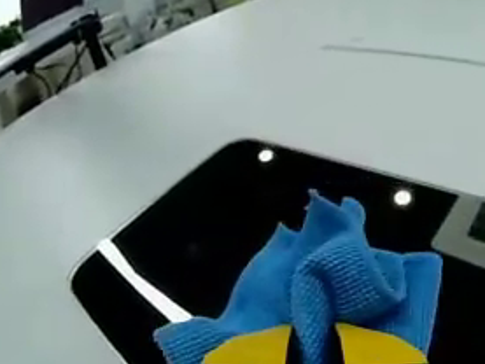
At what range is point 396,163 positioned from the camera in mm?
209

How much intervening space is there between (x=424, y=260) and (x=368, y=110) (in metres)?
0.176

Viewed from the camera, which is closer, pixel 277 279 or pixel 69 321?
pixel 277 279

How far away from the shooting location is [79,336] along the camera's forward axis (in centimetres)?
17.0

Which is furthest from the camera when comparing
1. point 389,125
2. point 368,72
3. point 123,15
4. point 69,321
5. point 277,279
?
point 123,15

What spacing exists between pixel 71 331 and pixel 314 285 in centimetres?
14.1

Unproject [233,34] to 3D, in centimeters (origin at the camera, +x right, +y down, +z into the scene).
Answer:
(-2.0, -25.1, 59.4)

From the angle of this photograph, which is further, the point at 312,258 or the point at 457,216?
the point at 457,216

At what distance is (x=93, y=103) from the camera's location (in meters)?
0.493

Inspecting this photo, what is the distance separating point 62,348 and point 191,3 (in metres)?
4.327

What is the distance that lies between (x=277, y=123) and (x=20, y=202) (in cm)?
25.9

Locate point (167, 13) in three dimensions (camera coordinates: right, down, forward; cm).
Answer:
(-89.5, -187.0, 378.2)

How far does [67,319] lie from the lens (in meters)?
0.182

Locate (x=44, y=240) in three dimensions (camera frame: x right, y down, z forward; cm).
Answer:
(-15.2, 4.5, 25.0)

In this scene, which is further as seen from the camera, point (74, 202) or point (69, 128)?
point (69, 128)

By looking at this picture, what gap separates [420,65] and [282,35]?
24.7 centimetres

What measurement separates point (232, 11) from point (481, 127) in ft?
2.381

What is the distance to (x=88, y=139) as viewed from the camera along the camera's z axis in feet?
1.258

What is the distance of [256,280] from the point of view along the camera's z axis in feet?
0.433

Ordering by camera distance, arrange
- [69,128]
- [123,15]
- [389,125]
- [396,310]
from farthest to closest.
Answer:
[123,15] → [69,128] → [389,125] → [396,310]

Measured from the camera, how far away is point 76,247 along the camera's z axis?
23.3 cm

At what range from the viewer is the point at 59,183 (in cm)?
32.0

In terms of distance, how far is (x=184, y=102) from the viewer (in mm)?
383
